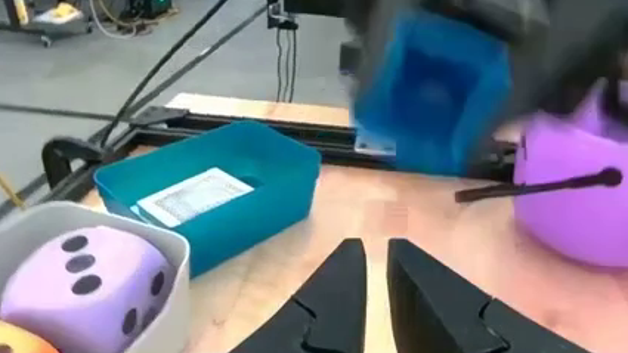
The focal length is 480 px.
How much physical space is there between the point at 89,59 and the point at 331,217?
3709mm

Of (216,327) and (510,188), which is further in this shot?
(510,188)

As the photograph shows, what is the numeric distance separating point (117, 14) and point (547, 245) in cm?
479.1

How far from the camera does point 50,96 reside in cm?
303.4

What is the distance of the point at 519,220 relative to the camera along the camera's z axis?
47.9cm

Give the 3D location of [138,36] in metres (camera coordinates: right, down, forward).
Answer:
(-1.553, -1.245, 4.256)

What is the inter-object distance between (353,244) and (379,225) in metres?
0.393

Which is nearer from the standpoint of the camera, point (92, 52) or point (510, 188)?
point (510, 188)

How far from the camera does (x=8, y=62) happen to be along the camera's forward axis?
3566 mm

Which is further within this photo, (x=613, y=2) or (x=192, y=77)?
(x=192, y=77)

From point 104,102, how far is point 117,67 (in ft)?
2.260

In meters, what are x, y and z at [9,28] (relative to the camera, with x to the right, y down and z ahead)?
(-2.503, -1.218, 3.968)

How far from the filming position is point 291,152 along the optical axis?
0.502 m

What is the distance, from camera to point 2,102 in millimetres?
2924

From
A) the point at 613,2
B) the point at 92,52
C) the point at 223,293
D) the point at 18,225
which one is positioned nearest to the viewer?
the point at 613,2

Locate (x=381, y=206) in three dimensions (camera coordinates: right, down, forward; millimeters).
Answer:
(74, 32, 520)

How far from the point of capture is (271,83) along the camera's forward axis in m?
3.188

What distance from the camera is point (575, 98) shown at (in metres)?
0.154

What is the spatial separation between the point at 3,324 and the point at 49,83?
341.1 cm

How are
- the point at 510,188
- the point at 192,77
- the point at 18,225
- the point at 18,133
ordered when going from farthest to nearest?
the point at 192,77 > the point at 18,133 > the point at 510,188 > the point at 18,225

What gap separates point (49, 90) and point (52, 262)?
10.661ft

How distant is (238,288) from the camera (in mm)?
408

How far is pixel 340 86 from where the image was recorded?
3099mm
